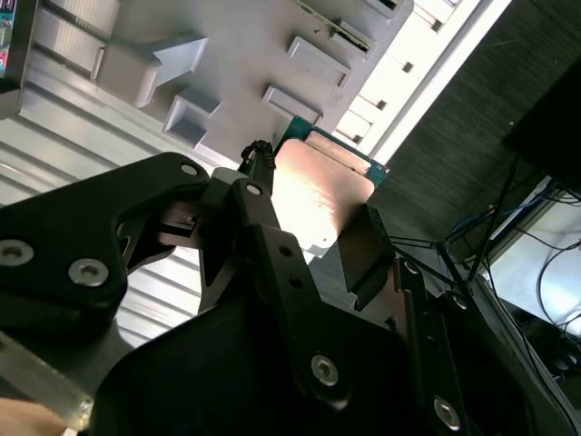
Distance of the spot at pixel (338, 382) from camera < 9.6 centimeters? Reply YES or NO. YES.
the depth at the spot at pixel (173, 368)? Looks like 6.0 centimeters.
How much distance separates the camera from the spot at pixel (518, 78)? I'd say 110.3 centimeters.
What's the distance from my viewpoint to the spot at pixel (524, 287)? Approximately 134.2 centimeters.
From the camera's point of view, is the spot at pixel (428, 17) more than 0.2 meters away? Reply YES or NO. YES.
